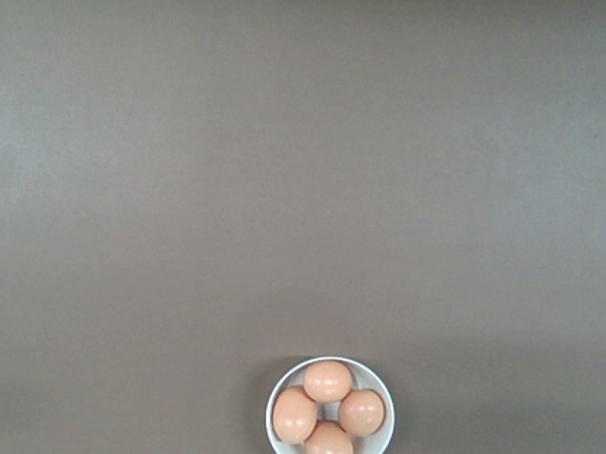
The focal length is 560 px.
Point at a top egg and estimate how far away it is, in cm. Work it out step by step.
Position in the image: (329, 379)
Opposite edges: (303, 381), (352, 381)
Apparent span = 352 - 303 = 49 px
Actual span ~ 4.6 cm
Depth = focal length * actual span / apparent span = 560 * 4.6 / 49 = 52.6 cm
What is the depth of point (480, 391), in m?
0.559
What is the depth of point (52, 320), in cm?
56.4
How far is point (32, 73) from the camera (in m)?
0.541
